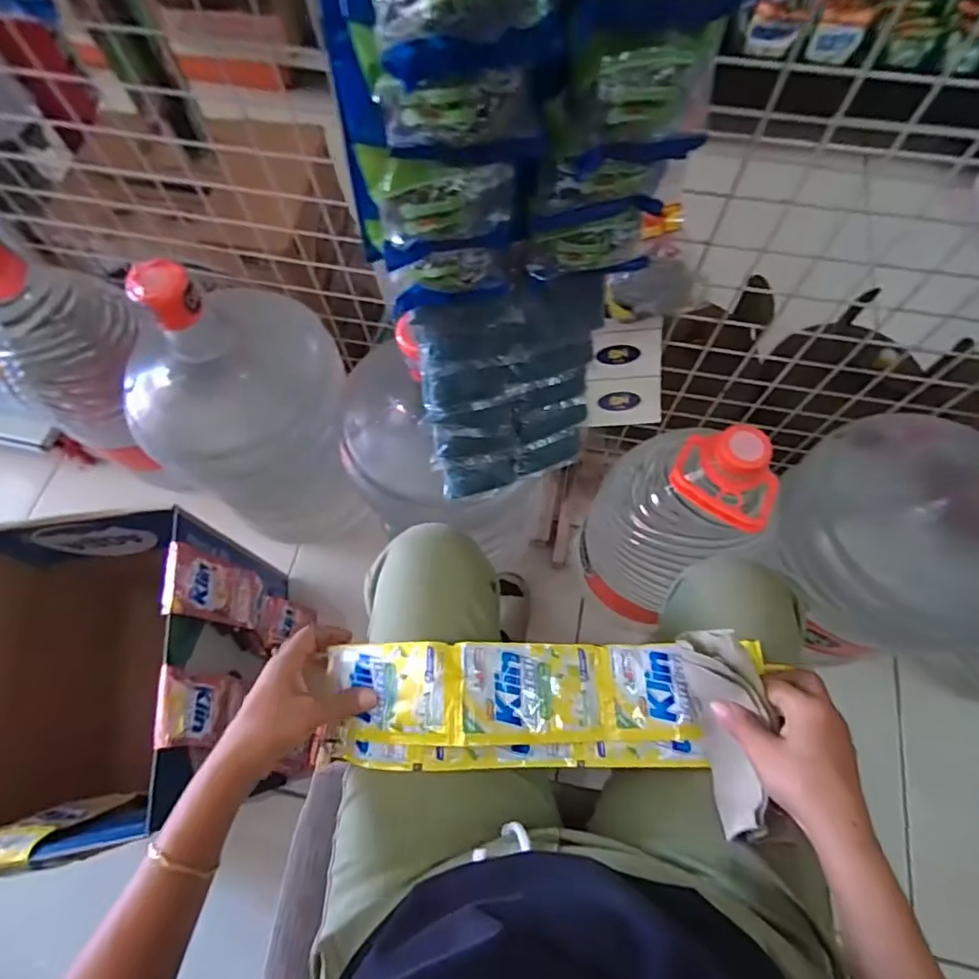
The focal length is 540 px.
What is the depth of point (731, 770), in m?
0.380
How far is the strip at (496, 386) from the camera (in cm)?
51.9
